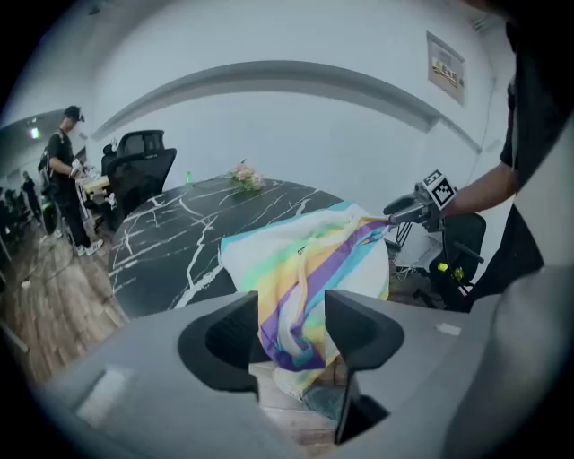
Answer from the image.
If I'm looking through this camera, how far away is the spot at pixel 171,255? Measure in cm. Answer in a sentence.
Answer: I'd say 19.1 centimetres.
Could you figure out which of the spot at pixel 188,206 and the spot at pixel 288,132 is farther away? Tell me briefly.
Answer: Probably the spot at pixel 288,132.
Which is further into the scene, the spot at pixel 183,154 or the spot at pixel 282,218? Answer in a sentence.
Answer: The spot at pixel 183,154 is farther.
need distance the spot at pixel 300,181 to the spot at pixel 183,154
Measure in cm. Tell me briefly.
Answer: Just about 114.6 centimetres.
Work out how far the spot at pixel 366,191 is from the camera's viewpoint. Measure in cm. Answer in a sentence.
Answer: It's roughly 97.8 centimetres from the lens.
